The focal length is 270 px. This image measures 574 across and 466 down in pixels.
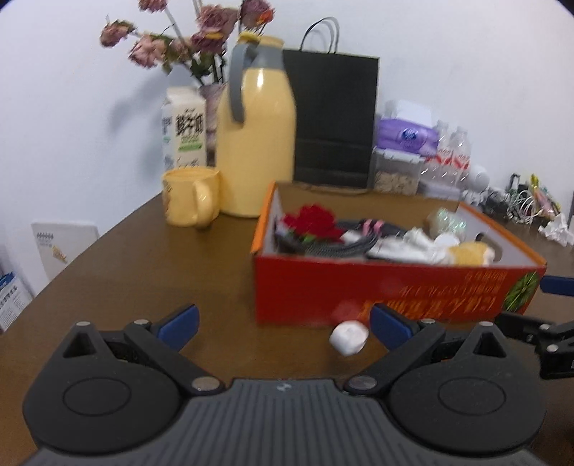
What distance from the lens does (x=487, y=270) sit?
0.624ft

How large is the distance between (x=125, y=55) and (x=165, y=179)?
1.740 feet

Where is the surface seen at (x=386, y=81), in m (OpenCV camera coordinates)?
(0.254, -0.399, 0.555)

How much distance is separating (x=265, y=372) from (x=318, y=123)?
0.487m

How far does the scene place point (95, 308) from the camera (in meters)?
0.214

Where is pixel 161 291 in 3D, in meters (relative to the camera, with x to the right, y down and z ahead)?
(-0.128, 0.054, 0.253)

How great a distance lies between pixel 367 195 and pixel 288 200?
12.4 centimetres

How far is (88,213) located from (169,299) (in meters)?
0.746

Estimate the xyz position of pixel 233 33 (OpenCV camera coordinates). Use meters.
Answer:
(-0.127, -0.511, 0.509)

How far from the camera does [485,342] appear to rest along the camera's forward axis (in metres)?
0.073

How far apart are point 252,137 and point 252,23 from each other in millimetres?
232

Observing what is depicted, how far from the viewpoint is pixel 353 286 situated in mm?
197

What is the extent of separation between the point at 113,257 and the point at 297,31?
628 millimetres

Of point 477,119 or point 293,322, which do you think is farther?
point 477,119

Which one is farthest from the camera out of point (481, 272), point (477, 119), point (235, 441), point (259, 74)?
point (477, 119)

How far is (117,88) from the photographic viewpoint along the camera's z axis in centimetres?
56.5

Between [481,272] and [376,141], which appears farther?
[376,141]

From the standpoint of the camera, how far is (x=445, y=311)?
21.2 centimetres

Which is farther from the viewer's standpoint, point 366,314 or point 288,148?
point 288,148

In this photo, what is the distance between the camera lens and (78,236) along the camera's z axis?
75.5cm

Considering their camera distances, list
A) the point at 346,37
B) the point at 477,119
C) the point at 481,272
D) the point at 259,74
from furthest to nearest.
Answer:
the point at 477,119 → the point at 346,37 → the point at 259,74 → the point at 481,272

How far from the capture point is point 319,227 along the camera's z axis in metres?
0.241

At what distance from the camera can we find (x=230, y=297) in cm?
25.6
